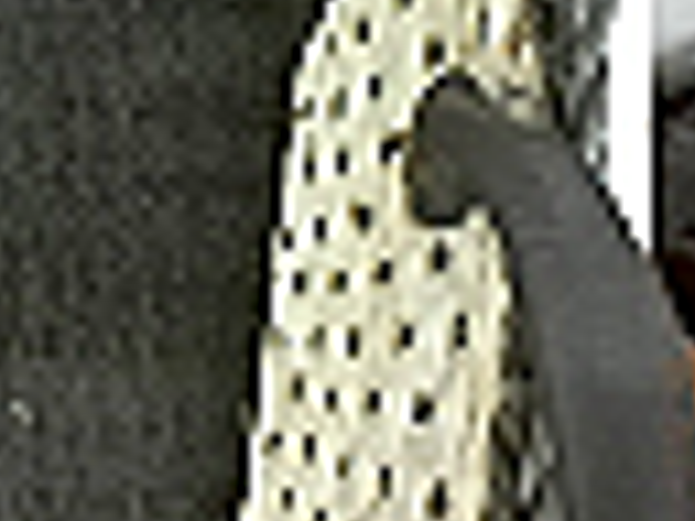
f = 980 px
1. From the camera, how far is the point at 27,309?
28.6 cm
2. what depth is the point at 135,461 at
29.4 cm
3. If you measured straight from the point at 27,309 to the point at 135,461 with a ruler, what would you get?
5.5 cm
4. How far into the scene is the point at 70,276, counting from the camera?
29.1 cm
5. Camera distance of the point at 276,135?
31.4 cm
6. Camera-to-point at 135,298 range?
29.7 cm
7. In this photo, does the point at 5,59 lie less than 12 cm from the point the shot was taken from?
no
